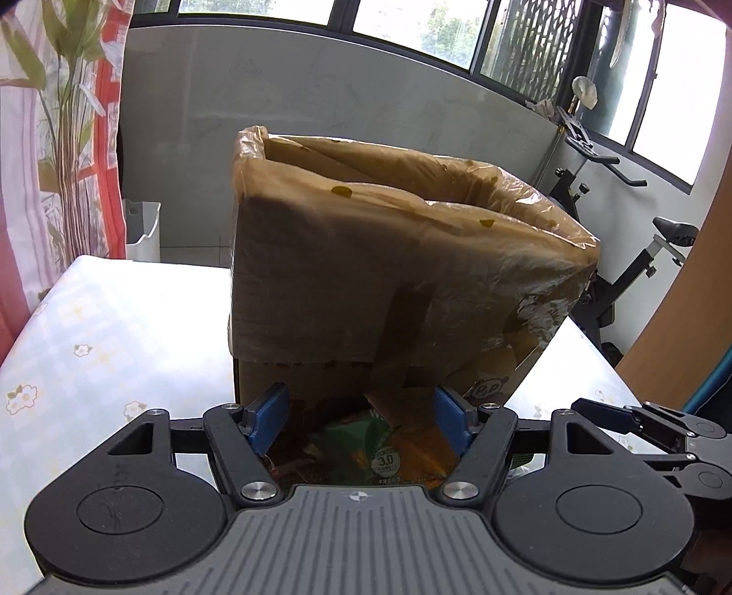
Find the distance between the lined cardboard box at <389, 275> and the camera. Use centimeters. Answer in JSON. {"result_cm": 20.3}
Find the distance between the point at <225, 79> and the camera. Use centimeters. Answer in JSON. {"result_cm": 101.7}
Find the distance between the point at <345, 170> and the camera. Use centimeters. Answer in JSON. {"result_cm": 34.0}
